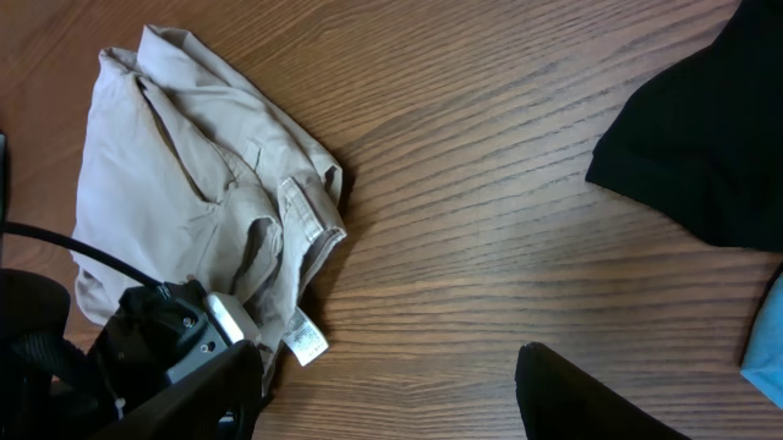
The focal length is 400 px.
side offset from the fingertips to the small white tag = left by 7.0 centimetres
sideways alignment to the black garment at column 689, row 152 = right by 15.6 centimetres
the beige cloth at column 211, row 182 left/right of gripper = left
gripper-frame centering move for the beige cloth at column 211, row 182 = left by 14.1 centimetres, down by 3.3 centimetres
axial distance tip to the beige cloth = 22.3 centimetres
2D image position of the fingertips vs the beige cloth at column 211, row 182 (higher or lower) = lower
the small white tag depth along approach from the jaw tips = 18.1 centimetres
